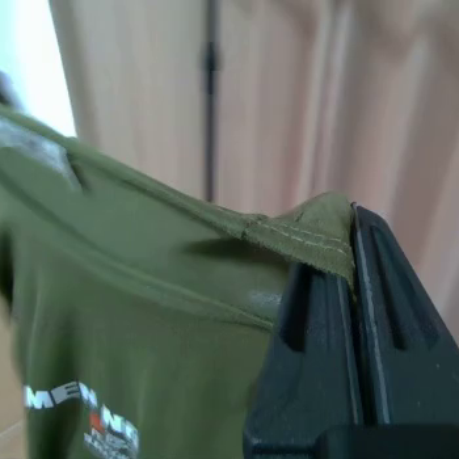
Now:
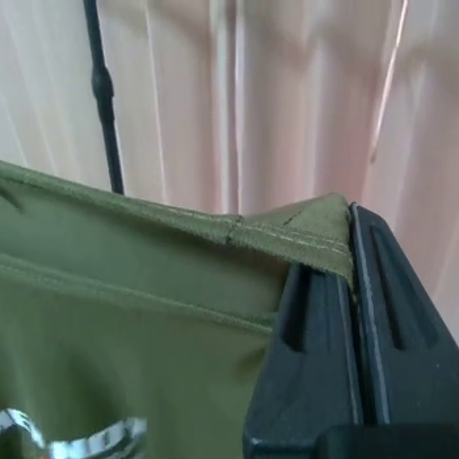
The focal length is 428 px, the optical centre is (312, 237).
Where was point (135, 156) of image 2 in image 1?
[227, 130]
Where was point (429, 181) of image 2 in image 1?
out of view
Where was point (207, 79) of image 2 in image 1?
[306, 61]
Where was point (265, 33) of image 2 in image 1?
[369, 20]
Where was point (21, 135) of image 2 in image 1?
[129, 100]
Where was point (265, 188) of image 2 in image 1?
[347, 173]
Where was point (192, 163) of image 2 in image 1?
[279, 141]
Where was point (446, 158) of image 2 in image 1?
out of view
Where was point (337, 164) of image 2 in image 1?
[423, 157]
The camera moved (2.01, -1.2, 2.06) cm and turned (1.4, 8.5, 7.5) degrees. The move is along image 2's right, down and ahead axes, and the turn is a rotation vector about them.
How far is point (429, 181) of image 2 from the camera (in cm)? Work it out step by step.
In image 1: out of view, so can't triangulate
Estimated depth ≈ 78.4 cm
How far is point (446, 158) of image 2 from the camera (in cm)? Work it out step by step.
In image 1: out of view, so can't triangulate
Estimated depth ≈ 74.9 cm
